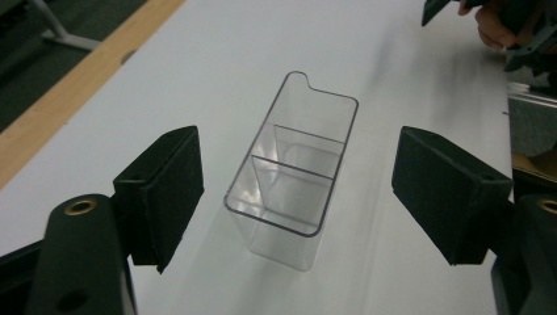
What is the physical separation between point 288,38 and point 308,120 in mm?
212

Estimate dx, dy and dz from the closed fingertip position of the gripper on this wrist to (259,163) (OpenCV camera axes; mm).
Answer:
(-24, 2, 106)

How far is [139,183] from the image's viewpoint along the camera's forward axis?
0.227 feet

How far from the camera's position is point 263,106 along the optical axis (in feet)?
1.168

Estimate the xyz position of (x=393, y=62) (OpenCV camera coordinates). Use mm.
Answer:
(155, -129, 383)

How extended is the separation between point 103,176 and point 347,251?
270 mm

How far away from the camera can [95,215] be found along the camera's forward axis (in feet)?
0.217

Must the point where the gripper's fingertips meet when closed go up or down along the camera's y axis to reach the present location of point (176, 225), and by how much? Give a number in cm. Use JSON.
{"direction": "down", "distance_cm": 1.8}

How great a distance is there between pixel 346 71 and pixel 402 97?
0.081m

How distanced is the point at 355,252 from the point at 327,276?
0.107ft

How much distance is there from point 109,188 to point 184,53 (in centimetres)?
22.6

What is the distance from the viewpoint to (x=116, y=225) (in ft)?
0.215

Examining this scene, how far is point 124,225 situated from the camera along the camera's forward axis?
7.1 centimetres

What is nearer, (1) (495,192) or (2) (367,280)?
(1) (495,192)

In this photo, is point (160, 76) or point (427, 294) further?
point (160, 76)

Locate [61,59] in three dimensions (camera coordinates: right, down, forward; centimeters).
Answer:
(-117.2, -52.9, 152.3)

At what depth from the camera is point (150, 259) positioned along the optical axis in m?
0.076

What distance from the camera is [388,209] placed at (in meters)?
0.274

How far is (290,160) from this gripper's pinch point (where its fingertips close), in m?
0.201

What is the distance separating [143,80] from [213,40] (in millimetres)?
121

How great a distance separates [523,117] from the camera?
1.142 m

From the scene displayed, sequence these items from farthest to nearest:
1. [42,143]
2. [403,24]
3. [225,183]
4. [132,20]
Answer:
[132,20] → [403,24] → [42,143] → [225,183]

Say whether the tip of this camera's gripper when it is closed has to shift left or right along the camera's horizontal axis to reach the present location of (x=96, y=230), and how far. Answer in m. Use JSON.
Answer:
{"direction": "left", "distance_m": 0.049}

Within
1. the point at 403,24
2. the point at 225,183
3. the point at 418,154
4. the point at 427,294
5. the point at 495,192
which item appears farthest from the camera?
the point at 403,24

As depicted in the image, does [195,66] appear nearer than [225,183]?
No

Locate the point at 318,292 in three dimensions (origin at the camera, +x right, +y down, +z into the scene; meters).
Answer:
(0.034, 0.113, 0.239)

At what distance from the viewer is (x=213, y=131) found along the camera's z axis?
33.9 centimetres
